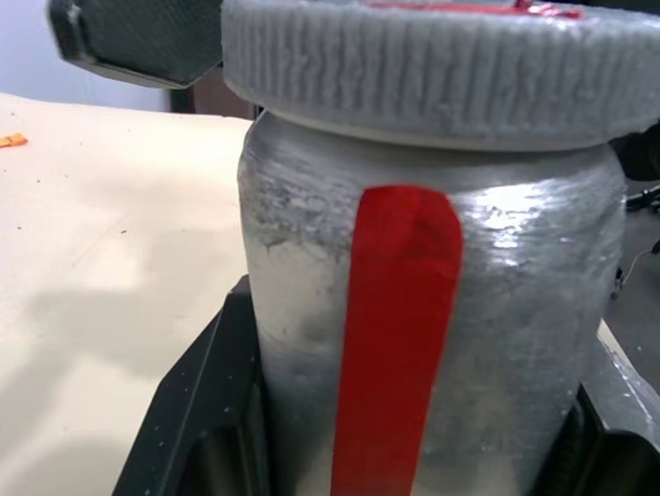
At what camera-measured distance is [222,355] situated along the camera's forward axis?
6.5cm

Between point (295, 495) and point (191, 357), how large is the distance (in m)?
0.02

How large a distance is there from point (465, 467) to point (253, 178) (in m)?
0.04

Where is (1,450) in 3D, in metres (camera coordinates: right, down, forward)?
(-0.145, 0.090, 0.221)

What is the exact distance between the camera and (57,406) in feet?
0.79

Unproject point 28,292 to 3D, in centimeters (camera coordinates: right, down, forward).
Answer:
(-19.1, 2.8, 31.7)

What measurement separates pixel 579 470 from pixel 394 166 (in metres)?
0.04

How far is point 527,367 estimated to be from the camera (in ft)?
0.18

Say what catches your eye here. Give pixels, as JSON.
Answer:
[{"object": "jar", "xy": [420, 360]}]

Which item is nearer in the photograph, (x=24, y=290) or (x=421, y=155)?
(x=421, y=155)

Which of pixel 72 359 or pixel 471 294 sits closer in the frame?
pixel 471 294

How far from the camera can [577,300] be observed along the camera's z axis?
0.05 meters

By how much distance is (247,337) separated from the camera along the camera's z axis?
0.07 m

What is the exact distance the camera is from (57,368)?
263 mm

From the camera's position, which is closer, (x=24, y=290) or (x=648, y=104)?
(x=648, y=104)

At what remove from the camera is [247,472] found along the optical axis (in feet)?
0.20

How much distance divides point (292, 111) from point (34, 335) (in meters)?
0.29

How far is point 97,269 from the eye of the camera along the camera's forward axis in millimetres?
341
